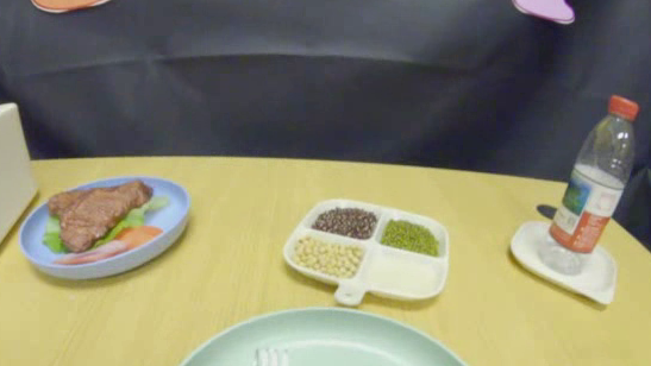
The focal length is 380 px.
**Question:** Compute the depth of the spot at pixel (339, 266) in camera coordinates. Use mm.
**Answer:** 345 mm

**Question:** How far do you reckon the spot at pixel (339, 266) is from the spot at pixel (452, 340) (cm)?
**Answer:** 12.9 cm

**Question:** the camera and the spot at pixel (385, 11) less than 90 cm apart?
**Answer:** yes

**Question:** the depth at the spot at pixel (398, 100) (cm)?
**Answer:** 75.7 cm

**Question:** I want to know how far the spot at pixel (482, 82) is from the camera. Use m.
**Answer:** 0.752 m

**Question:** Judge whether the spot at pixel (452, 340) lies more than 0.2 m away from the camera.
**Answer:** yes

